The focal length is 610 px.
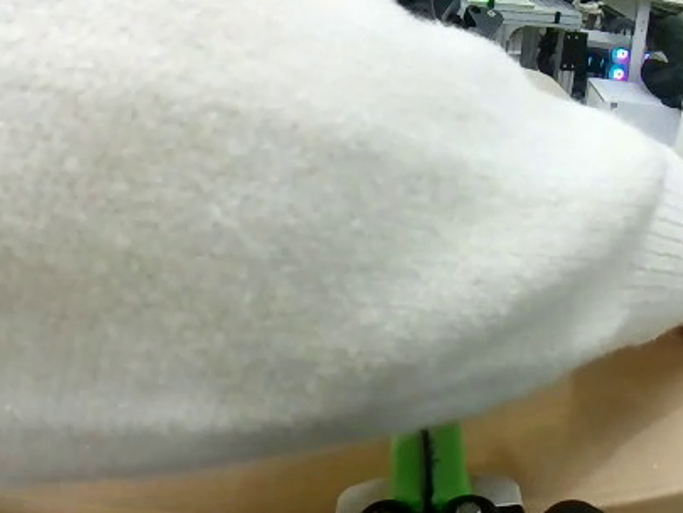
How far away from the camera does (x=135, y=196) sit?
7.4 cm

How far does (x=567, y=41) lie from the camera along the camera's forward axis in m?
2.035

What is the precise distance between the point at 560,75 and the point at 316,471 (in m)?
2.221

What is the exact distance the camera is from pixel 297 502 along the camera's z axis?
15.4cm

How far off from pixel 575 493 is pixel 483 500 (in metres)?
0.068

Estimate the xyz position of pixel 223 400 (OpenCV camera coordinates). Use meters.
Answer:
(-0.017, 0.020, 0.082)

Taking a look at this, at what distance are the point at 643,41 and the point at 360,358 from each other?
7.810ft

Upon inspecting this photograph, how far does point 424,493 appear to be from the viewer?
116 millimetres

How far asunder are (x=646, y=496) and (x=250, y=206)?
143 mm

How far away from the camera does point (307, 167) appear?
82 millimetres

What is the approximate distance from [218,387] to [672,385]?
16.6 cm

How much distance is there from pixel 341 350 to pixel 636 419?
132mm

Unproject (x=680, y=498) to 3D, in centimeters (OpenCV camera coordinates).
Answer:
(10.0, 7.2, 15.2)

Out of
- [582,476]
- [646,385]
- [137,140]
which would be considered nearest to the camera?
[137,140]

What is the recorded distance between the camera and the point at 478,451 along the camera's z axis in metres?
0.168

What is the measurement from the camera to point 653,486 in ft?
0.501

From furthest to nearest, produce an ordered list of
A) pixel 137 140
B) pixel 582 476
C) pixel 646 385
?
1. pixel 646 385
2. pixel 582 476
3. pixel 137 140

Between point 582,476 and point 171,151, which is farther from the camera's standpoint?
point 582,476

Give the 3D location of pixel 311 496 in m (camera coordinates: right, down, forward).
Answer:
(-0.009, 0.064, 0.155)

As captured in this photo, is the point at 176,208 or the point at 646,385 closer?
the point at 176,208

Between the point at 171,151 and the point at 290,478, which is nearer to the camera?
the point at 171,151

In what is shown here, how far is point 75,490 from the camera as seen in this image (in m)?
0.153

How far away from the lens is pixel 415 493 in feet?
0.374
